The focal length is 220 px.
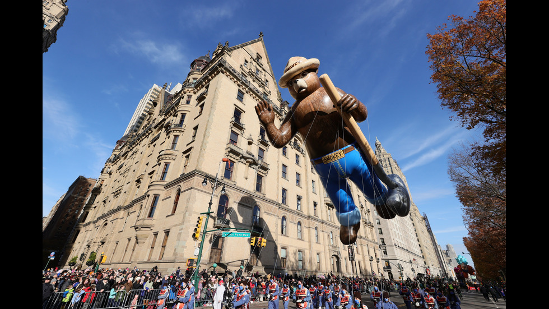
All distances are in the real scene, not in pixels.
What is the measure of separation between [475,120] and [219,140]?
56.8 feet

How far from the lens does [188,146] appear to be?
2034 centimetres

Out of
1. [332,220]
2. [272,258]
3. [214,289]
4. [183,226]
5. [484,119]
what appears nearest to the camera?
[484,119]

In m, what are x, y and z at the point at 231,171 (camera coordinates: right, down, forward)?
(-3.99, 1.60, 20.08)

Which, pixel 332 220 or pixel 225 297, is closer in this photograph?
pixel 225 297

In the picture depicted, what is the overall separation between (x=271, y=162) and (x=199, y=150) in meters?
8.46

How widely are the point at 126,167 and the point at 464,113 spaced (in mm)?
41573

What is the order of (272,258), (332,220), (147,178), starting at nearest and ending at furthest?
1. (272,258)
2. (147,178)
3. (332,220)

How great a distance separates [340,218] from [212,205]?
13.1 meters

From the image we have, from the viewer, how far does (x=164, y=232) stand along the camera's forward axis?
16.7 m

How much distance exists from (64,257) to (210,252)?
128ft

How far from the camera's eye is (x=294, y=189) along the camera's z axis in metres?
25.5

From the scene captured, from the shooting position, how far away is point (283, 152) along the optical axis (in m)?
26.9

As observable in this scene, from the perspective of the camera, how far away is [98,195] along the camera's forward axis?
136 feet

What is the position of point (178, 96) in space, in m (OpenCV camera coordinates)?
(-12.96, -7.86, 29.45)

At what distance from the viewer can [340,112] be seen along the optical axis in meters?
4.75

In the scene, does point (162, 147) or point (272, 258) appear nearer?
point (272, 258)

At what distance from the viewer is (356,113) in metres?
4.78

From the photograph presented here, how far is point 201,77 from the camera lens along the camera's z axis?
2516cm

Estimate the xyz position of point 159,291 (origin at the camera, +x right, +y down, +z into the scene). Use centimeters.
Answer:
(-518, 621, 988)

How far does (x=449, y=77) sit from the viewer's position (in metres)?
9.52

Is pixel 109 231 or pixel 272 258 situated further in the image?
pixel 109 231

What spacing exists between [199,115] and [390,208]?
68.9 ft
